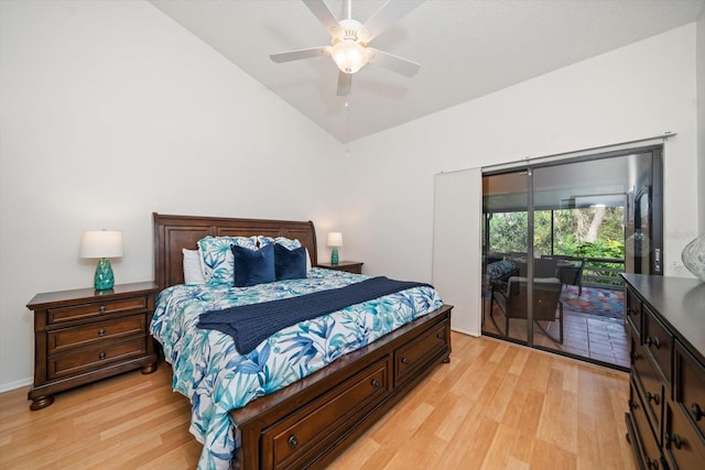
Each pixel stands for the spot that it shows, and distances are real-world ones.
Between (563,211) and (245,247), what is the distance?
340cm

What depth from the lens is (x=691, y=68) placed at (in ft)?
6.82

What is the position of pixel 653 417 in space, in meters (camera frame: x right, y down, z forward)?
(1.27, 0.77, 1.10)

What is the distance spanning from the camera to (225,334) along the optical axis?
135 centimetres

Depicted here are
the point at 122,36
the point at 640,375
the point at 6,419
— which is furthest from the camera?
the point at 122,36

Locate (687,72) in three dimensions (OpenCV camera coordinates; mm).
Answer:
(2694, -1309, 2088)

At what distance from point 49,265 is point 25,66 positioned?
1642mm

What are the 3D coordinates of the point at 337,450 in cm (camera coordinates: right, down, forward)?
(-8, 116, 140)

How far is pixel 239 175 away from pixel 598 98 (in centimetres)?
397

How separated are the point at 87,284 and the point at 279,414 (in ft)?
8.14

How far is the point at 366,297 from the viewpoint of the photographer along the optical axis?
1973 mm

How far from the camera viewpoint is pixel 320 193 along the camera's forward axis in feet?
14.6

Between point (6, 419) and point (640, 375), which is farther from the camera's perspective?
point (6, 419)

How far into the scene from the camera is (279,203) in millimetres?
3883

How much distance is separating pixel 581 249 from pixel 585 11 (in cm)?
206

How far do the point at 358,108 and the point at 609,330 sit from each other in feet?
12.8

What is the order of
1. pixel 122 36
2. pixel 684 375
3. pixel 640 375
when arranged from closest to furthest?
pixel 684 375 < pixel 640 375 < pixel 122 36

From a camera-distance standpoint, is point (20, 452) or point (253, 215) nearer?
point (20, 452)

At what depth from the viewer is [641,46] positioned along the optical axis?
7.38ft

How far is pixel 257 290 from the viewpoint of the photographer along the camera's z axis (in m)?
2.41

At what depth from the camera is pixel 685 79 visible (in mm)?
2094

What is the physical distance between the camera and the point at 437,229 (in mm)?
3525

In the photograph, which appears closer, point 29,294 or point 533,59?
point 29,294
